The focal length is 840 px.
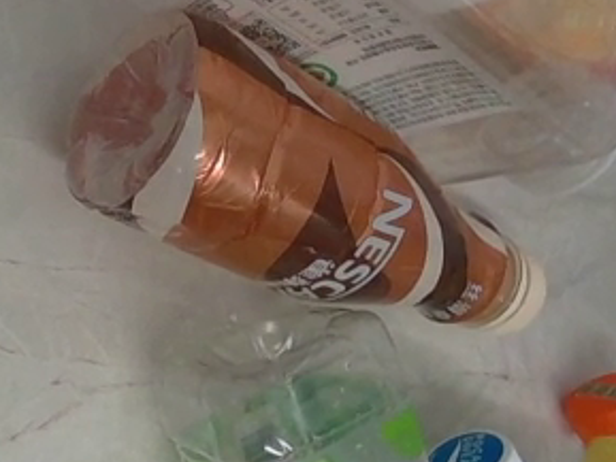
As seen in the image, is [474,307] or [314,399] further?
[474,307]

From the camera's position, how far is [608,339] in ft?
1.188

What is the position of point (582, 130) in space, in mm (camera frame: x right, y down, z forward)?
(72, -27, 239)

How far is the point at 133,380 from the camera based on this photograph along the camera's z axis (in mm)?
240

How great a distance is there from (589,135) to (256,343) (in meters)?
0.105

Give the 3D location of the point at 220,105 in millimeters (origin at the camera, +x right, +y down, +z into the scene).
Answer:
(-20, -28, 187)

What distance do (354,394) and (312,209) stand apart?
4.8 centimetres

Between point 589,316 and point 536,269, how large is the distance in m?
0.075

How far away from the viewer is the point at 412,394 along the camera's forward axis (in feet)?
0.990

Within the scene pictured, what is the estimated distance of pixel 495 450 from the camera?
267 mm

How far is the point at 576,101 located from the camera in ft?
0.764

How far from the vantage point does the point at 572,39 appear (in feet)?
0.761

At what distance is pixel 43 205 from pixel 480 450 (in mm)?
150

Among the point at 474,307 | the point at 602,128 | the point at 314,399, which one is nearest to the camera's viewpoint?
the point at 314,399

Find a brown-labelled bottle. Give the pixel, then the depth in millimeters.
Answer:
(310, 188), 205 millimeters

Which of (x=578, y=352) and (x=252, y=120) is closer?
(x=252, y=120)

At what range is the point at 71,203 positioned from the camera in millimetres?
231

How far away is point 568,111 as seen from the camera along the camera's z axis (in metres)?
0.234
